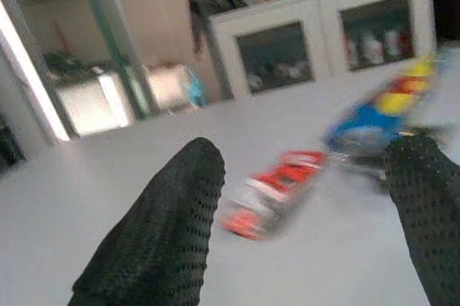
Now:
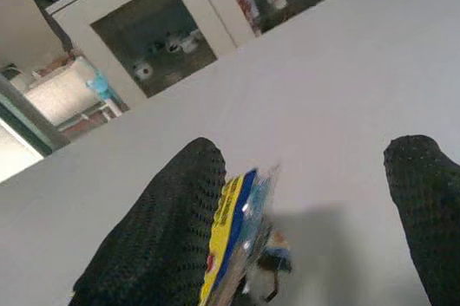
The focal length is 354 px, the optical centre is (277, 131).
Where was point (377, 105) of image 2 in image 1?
out of view
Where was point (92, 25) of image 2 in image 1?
[235, 37]
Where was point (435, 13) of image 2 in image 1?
out of view
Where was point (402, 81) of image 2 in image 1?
out of view
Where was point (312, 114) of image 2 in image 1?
[433, 103]
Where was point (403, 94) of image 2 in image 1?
out of view
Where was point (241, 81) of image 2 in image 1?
[373, 87]
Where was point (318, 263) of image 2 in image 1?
[446, 147]
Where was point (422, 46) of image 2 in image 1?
out of view
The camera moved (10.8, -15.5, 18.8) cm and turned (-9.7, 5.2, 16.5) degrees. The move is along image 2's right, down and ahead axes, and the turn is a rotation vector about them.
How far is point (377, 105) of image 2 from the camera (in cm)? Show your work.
Same point in image 1: out of view, so can't triangulate
Depth ≈ 25.1 cm
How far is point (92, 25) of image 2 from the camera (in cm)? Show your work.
Same point in image 1: (235, 37)
Lens distortion: small
With the camera's turn undone = (235, 37) rotated by (9.7, -5.2, -16.5) degrees = (163, -10)
Parallax in x = 163 - 92 = 71 px
Pixels from centre = 163 - 277 = -114 px
Depth = (focal length × move right - pixels from centre × move ahead) / parallax = (354 × 10.8 - (-114) × 18.8) / 71 = (3823.2 - (-2143.2)) / 71 = 5966.4 / 71 = 84.0 cm
